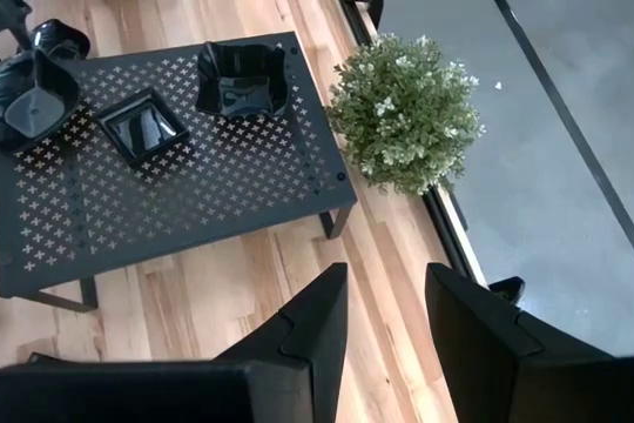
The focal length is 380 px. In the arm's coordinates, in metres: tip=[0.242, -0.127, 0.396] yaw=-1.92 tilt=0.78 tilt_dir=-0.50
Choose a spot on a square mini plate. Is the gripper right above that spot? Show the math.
Square mini plate: at (141, 125)
Spot straight below the gripper: (324, 344)
Gap right in the image ≈ -0.187 m
Gap up in the image ≈ 0.196 m
Image right, in the arm's axes = (cos(yaw), sin(yaw)) = (cos(-1.92), sin(-1.92)) = (-0.342, -0.940)
Image up, in the arm's axes = (-sin(yaw), cos(yaw)) = (0.940, -0.342)
Move = gap right · image right + gap up · image up = -0.187 · (-0.342, -0.940) + 0.196 · (0.940, -0.342) = (0.248, 0.109) m
New position = tip + move = (0.242, -0.127) + (0.248, 0.109) = (0.490, -0.018) m
Length of the move = √(0.248² + 0.109²) = 0.271 m
Lined up (within 0.02 m)? 0.271 ≥ 0.02, so no
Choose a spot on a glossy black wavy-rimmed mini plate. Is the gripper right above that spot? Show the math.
Glossy black wavy-rimmed mini plate: at (243, 89)
Spot straight below the gripper: (324, 344)
Gap right in the image ≈ -0.099 m
Gap up in the image ≈ 0.259 m
Image right, in the arm's axes = (cos(yaw), sin(yaw)) = (cos(-1.92), sin(-1.92)) = (-0.342, -0.940)
Image up, in the arm's axes = (-sin(yaw), cos(yaw)) = (0.940, -0.342)
Move = gap right · image right + gap up · image up = -0.099 · (-0.342, -0.940) + 0.259 · (0.940, -0.342) = (0.277, 0.004) m
New position = tip + move = (0.242, -0.127) + (0.277, 0.004) = (0.519, -0.123) m
Length of the move = √(0.277² + 0.004²) = 0.277 m
Lined up (within 0.02 m)? 0.277 ≥ 0.02, so no
